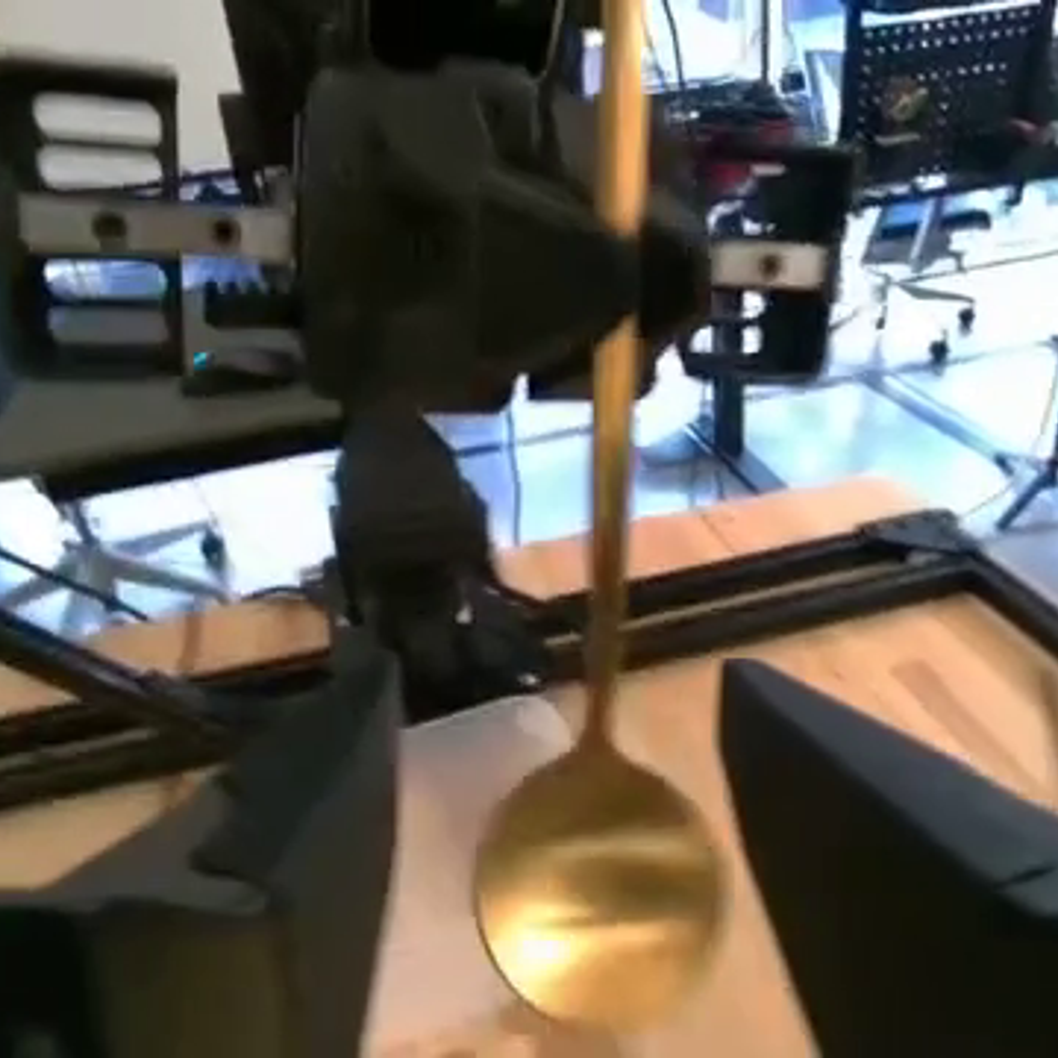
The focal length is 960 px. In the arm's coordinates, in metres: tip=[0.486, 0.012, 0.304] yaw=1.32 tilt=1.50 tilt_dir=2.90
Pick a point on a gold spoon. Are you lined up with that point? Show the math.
Gold spoon: at (598, 853)
Going straight down, the gripper lands at: (626, 1021)
Error right in the image ≈ -0.001 m
Error up in the image ≈ 0.016 m
Image right, in the arm's axes = (cos(yaw), sin(yaw)) = (cos(1.32), sin(1.32)) = (0.248, 0.969)
Image up, in the arm's axes = (-sin(yaw), cos(yaw)) = (-0.969, 0.248)
Move = error right * image right + error up * image up = -0.001 * (0.248, 0.969) + 0.016 * (-0.969, 0.248) = (-0.016, 0.003) m
New position = tip + move = (0.486, 0.012) + (-0.016, 0.003) = (0.470, 0.015) m
Distance to move = sqrt((-0.016)^2 + 0.003^2) = 0.016 m
Lined up (within 0.02 m)? 0.016 < 0.02, so yes
